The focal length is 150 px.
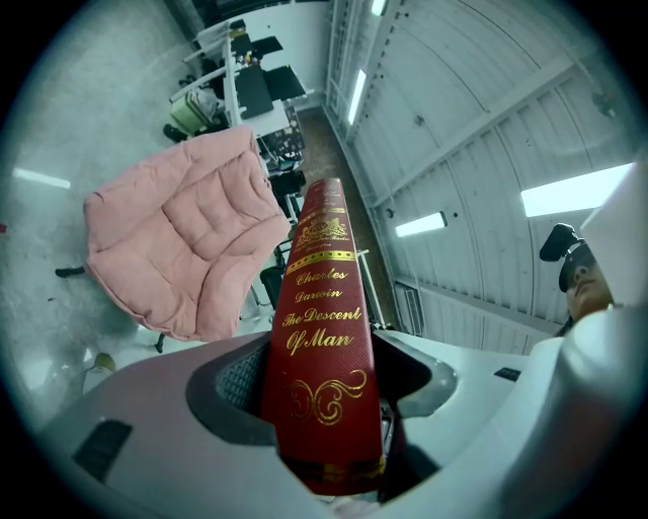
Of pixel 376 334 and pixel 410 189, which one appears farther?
pixel 410 189

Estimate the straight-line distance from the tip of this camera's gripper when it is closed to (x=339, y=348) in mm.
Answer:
32

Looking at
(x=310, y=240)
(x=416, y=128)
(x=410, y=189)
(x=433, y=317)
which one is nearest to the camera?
(x=310, y=240)

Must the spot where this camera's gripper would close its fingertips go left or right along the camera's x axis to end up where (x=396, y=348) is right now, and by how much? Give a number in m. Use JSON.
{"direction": "right", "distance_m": 0.031}

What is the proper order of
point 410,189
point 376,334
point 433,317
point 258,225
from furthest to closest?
point 433,317
point 410,189
point 258,225
point 376,334

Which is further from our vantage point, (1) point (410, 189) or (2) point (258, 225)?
(1) point (410, 189)

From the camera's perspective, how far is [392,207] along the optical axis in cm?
296.2

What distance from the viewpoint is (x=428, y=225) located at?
1.807 m

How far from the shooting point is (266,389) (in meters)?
0.074

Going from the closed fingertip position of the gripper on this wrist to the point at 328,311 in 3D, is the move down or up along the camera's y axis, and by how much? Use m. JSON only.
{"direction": "up", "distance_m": 0.019}

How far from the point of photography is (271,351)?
0.086 metres

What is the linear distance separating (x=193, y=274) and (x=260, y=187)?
20.22 inches

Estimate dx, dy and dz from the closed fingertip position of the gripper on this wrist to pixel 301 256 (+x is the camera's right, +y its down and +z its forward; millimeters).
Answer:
(-27, -53, 5)

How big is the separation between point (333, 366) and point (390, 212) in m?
2.934

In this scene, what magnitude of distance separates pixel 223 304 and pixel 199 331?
0.440ft

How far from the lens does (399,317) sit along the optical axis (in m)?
3.803

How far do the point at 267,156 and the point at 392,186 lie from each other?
249.6cm

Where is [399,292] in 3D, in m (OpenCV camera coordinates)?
(1.771, 0.892, 3.500)

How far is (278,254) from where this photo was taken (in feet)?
10.931

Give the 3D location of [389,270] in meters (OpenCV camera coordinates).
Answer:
(1.575, 0.358, 3.710)

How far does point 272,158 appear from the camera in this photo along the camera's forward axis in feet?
4.084

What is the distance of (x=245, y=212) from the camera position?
0.720 m

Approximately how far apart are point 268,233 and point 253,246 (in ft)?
0.371

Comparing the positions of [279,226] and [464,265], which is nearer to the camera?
[279,226]

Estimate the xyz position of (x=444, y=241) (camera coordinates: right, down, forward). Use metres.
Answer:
(1.810, -0.217, 2.018)

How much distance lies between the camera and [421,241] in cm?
259.7

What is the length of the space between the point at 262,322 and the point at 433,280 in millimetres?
2944
